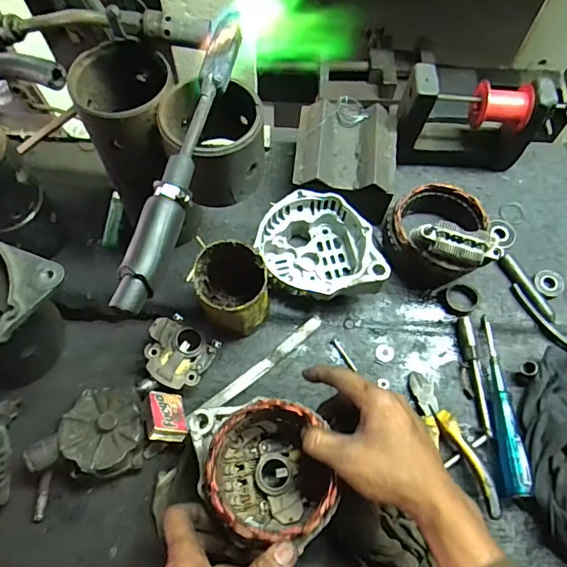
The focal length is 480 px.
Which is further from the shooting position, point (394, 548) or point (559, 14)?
point (559, 14)

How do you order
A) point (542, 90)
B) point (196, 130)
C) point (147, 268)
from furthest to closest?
point (542, 90) > point (196, 130) > point (147, 268)

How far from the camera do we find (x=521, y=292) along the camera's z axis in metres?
0.58

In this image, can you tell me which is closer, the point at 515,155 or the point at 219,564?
the point at 219,564

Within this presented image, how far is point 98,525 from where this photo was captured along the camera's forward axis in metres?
0.49

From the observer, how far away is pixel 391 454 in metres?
0.36

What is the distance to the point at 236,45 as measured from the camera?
1.334ft

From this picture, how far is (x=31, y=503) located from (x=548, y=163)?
77.4 cm

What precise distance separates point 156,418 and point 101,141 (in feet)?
0.91

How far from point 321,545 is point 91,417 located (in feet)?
0.87

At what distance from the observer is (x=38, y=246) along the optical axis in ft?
1.82

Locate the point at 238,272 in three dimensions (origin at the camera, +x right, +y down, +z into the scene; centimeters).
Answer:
(-5.3, -1.3, 56.0)

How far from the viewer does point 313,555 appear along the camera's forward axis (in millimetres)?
475

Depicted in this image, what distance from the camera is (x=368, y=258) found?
526mm

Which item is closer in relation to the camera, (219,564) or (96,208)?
(219,564)

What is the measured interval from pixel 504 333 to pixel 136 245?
452 mm

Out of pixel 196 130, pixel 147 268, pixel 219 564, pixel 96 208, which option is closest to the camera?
pixel 147 268

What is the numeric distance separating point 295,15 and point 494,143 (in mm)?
335

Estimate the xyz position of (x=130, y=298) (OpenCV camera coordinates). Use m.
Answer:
(-0.105, 0.010, 0.326)

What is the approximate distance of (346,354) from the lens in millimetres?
552

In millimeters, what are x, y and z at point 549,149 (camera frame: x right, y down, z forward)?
(382, -192, 687)

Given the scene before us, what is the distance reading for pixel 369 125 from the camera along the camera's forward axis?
57.9cm

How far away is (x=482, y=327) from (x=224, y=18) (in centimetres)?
43.6
